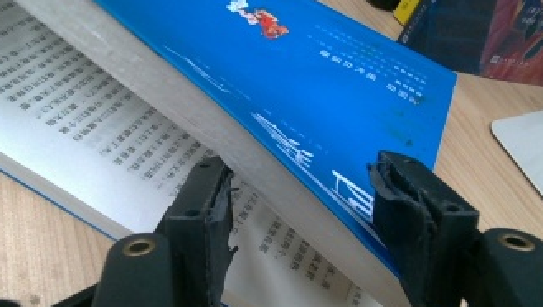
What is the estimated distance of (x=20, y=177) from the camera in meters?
0.142

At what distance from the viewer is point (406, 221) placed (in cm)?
7.9

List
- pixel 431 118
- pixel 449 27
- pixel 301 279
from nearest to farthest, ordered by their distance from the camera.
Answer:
pixel 301 279
pixel 431 118
pixel 449 27

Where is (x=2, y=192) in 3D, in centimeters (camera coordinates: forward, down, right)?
(14.1, 1.5, -10.6)

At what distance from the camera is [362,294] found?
0.465 ft

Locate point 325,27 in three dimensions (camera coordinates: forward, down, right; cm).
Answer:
(20.0, -7.0, 3.0)

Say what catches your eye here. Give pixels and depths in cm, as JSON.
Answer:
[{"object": "printed pages", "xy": [48, 106], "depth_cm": 15.4}]

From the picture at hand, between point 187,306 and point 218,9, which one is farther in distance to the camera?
point 218,9

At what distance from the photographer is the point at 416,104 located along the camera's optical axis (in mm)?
179

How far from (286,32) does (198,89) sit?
0.115 metres

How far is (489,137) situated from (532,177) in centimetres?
3.3

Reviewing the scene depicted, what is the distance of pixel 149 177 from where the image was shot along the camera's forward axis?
14.4cm

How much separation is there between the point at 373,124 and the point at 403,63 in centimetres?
5.7

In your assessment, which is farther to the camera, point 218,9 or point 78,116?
point 218,9

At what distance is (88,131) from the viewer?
0.151 meters

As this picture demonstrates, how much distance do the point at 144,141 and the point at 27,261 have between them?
62 millimetres

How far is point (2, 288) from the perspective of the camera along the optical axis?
0.406 ft

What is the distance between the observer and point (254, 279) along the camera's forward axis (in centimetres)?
13.4
